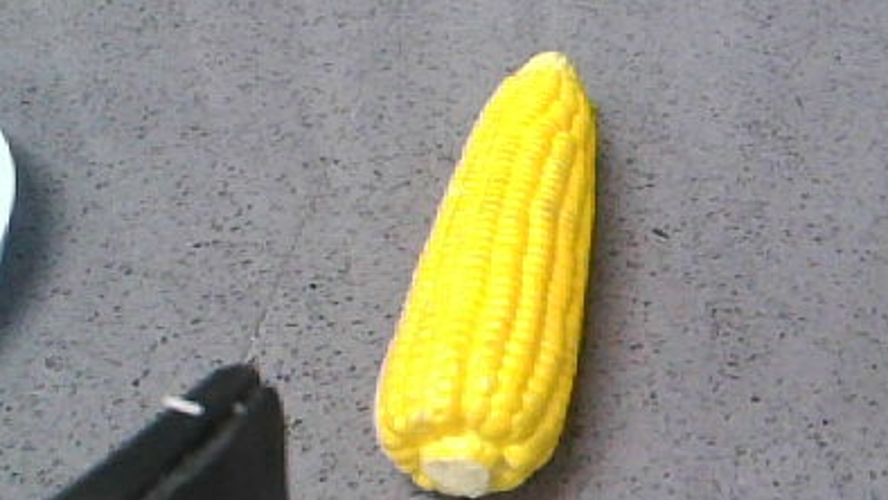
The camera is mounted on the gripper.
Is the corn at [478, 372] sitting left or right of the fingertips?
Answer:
Left.
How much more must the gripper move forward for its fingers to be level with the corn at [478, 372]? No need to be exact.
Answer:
6 in.
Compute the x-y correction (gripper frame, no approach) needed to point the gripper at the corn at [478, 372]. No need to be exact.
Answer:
1 in to the left, 3 in down.
